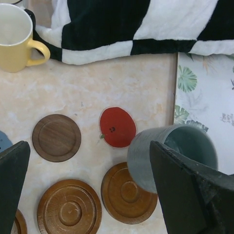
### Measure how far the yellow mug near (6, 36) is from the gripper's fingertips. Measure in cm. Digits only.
33

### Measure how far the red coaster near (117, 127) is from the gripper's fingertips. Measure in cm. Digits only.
29

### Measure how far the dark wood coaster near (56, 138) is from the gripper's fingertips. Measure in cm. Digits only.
25

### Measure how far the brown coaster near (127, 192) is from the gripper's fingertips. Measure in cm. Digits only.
27

